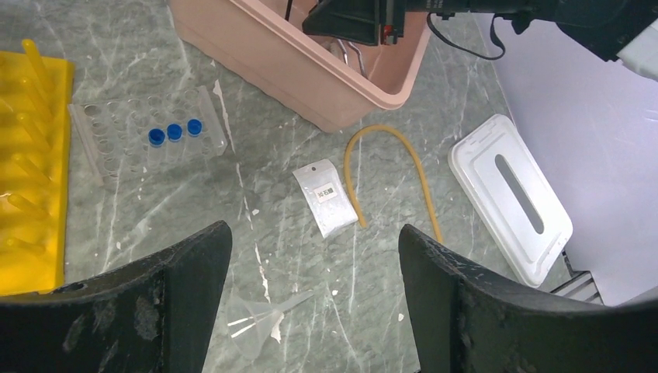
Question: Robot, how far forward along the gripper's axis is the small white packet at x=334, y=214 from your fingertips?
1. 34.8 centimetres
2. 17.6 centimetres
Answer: 2

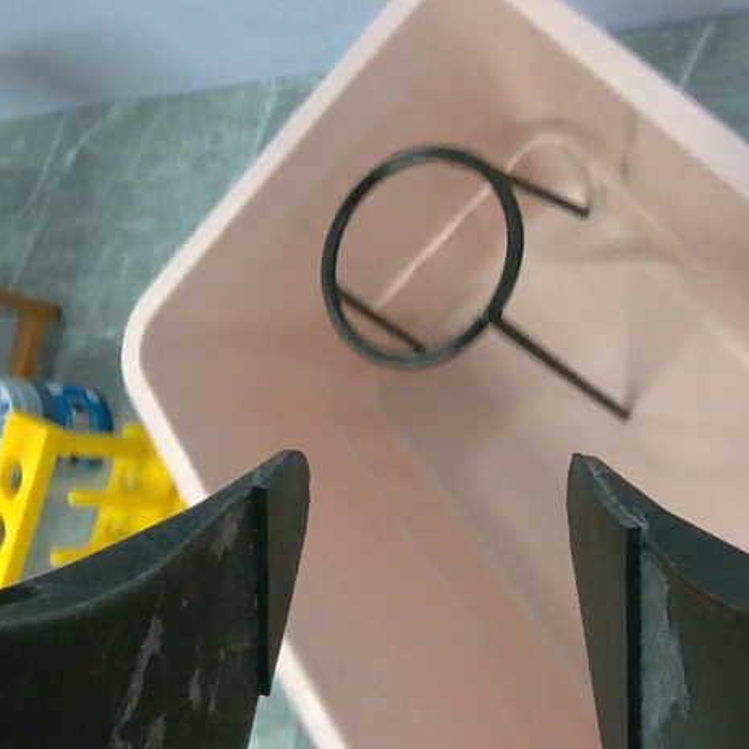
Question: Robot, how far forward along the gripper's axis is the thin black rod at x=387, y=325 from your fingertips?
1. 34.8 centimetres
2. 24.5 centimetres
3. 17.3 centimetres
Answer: 3

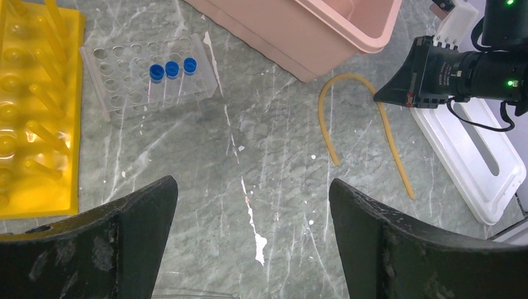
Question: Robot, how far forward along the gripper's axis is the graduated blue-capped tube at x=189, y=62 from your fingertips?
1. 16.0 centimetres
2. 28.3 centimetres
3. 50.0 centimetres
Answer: 1

